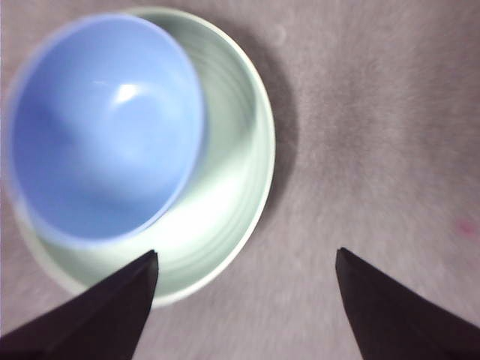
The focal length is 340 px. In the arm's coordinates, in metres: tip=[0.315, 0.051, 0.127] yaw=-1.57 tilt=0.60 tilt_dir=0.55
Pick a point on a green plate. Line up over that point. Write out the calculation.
Green plate: pixel (202, 232)
Where the gripper would land: (298, 245)
Offset right in the image ≈ -0.065 m
Offset up in the image ≈ 0.007 m
Image right, in the arm's axes = (cos(yaw), sin(yaw)) = (cos(-1.57), sin(-1.57)) = (0.001, -1.000)
Image up, in the arm's axes = (-sin(yaw), cos(yaw)) = (1.000, 0.001)
Move = offset right · image right + offset up · image up = -0.065 · (0.001, -1.000) + 0.007 · (1.000, 0.001) = (0.007, 0.065) m
Goal = tip + move = (0.315, 0.051) + (0.007, 0.065) = (0.322, 0.116) m
Length of the move = √(0.007² + 0.065²) = 0.065 m
Lined up already (within 0.02 m)? 0.065 ≥ 0.02, so no
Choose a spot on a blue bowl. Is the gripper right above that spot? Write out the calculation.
Blue bowl: pixel (107, 115)
Where the gripper would land: (298, 245)
Offset right in the image ≈ -0.143 m
Offset up in the image ≈ 0.094 m
Image right, in the arm's axes = (cos(yaw), sin(yaw)) = (cos(-1.57), sin(-1.57)) = (0.001, -1.000)
Image up, in the arm's axes = (-sin(yaw), cos(yaw)) = (1.000, 0.001)
Move = offset right · image right + offset up · image up = -0.143 · (0.001, -1.000) + 0.094 · (1.000, 0.001) = (0.094, 0.143) m
Goal = tip + move = (0.315, 0.051) + (0.094, 0.143) = (0.409, 0.194) m
Length of the move = √(0.094² + 0.143²) = 0.171 m
Lined up (within 0.02 m)? 0.171 ≥ 0.02, so no
